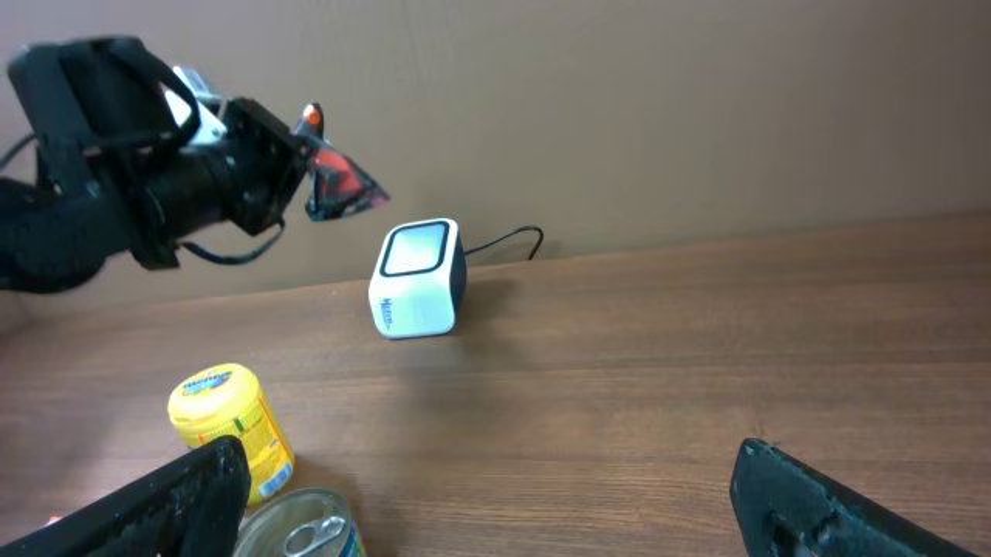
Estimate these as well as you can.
Q: How much do the fingers need to go left or right to get in line with the white scanner located at [417, 279]?
[a] right 7.8 cm
[b] left 7.8 cm
A: b
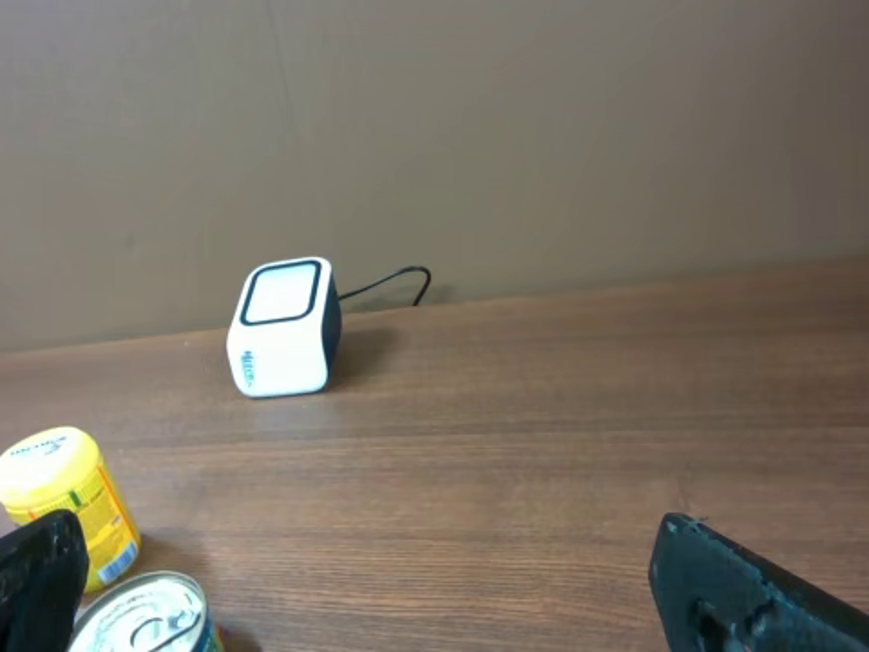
Q: How much do the fingers need to go left or right to get in line with the tin can located at [151, 622]?
[a] left 10.9 cm
[b] right 10.9 cm
A: a
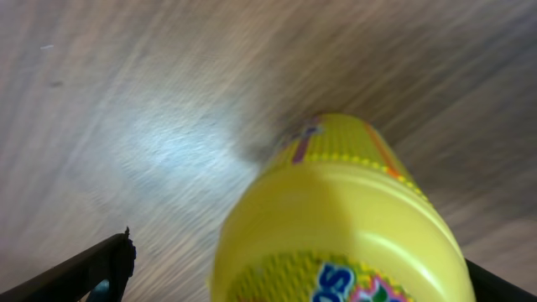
Q: How much do the fingers need to go left or right to get in line with the colourful label located at [334, 281]? [centimeters]
A: Right 1.3 cm.
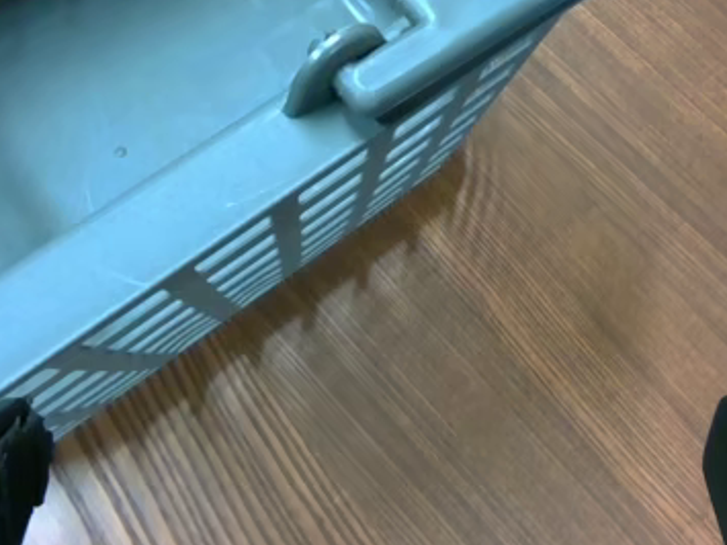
Q: How much do the fingers need to go left or right to get in line with the grey basket located at [91, 158]?
[a] right 16.0 cm
[b] left 16.0 cm
A: b
